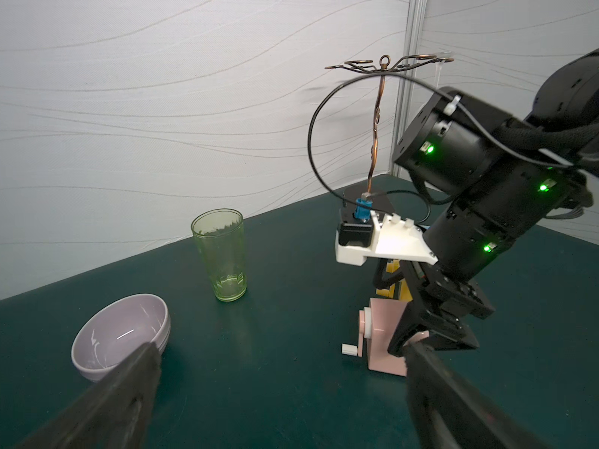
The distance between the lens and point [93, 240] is 50.4 centimeters.
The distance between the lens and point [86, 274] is 50.1 centimeters.
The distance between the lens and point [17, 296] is 45.4 centimeters.
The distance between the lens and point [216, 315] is 41.2 centimeters.
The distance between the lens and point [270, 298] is 44.1 centimeters.
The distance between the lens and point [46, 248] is 46.3 centimeters.
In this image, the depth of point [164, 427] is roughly 28.3 centimeters.
